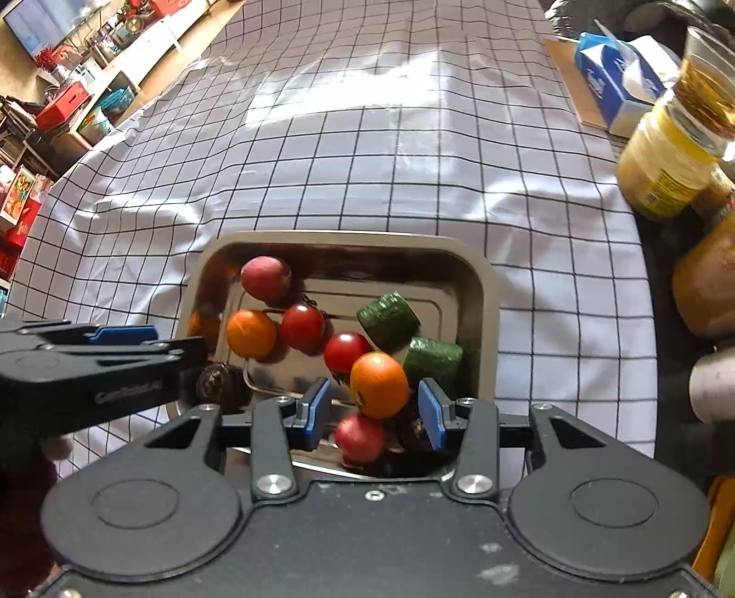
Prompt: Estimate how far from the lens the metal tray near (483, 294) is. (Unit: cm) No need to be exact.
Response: 24 centimetres

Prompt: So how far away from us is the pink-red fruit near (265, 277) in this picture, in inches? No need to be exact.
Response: 10 inches

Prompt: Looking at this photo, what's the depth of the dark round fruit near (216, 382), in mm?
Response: 252 millimetres

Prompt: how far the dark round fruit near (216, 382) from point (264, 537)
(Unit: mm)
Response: 239 millimetres

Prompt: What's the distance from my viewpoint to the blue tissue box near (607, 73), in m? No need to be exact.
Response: 0.27 metres

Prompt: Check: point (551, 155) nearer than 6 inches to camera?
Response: No

